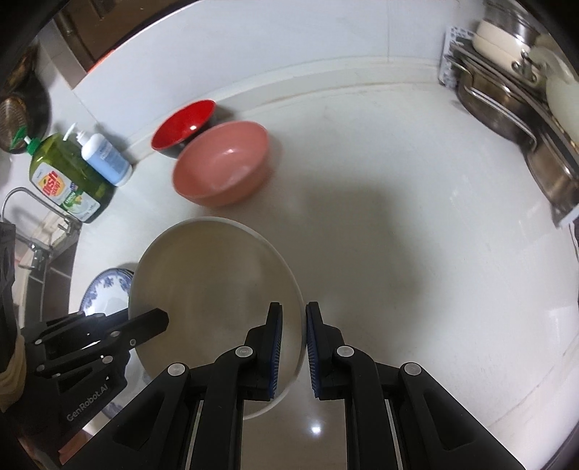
camera distance the spot at pixel (428, 213) minus the cream bowl seen at (213, 286):
5.4 centimeters.
Euclidean the spot at pixel (277, 75)–the spot at pixel (206, 250):
34.6 centimeters.
camera-to-spot at pixel (277, 75) distance:
30.4 centimeters.
the spot at pixel (233, 262) range from camera:
15.2 centimeters.
extra depth of the spot at pixel (401, 272) over the spot at pixel (206, 250):
4.6 centimeters.
depth at the spot at pixel (445, 247):
19.5 centimeters.
measured depth of the spot at pixel (224, 200):
22.7 centimeters.
the cream bowl seen at (213, 286) / the spot at pixel (401, 272) distance:
16.9 centimeters.
